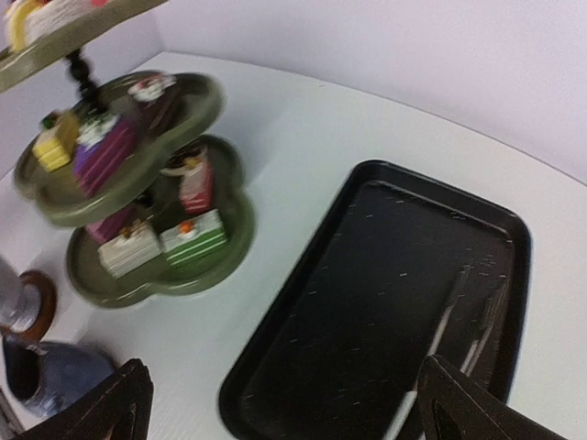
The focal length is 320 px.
What is the depth gap between the gripper fingertips and the black tray at (404,266), along the approach direction only?
A) 3.7in B) 5.4in C) 7.9in
C)
How far sideways must you move the gripper to be aligned with the black tray at (404,266)?
A) right 5.0in B) left 5.0in
A)
For this frame, decide whether the end effector is aligned with the stand at (138,183) to within 2in.
A) No B) Yes
A)
As seen by the hand camera, should the hand move up or down to line up on the jug at (41,379)?
A) up B) down
B)
How far forward until the jaws are level with the stand at (138,183)?
A) 5.6in B) 3.0in
A)
left or right of the gripper, the jug at (41,379)?
A) right B) left
B)
